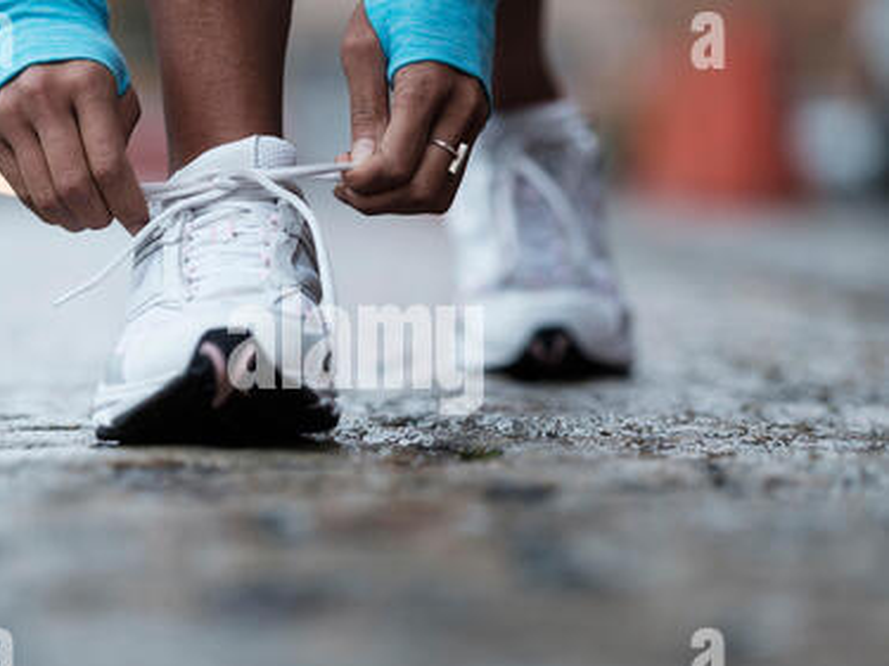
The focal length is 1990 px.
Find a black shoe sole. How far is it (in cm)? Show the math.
Location: (228, 418)
Endpoints: (98, 427), (335, 406)
Size in pixels = sqrt((335 - 98)^2 + (427 - 406)^2) = 238 px
Physical size: about 9.9 cm
Distance from the camera = focal length * physical size / size in pixels = 1990 * 9.9 / 238 = 82.8 cm
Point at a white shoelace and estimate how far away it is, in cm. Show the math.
Location: (224, 207)
Endpoints: (55, 302), (352, 167)
Size in pixels = sqrt((352 - 55)^2 + (302 - 167)^2) = 326 px
Physical size: about 14.3 cm
Distance from the camera = focal length * physical size / size in pixels = 1990 * 14.3 / 326 = 87.3 cm
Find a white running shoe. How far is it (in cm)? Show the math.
Location: (221, 306)
Endpoints: (190, 439), (261, 138)
Size in pixels = sqrt((261 - 190)^2 + (439 - 138)^2) = 309 px
Physical size: about 13.0 cm
Distance from the camera = focal length * physical size / size in pixels = 1990 * 13.0 / 309 = 83.7 cm
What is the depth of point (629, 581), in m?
0.638
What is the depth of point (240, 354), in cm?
80.3
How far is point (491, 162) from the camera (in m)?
1.181
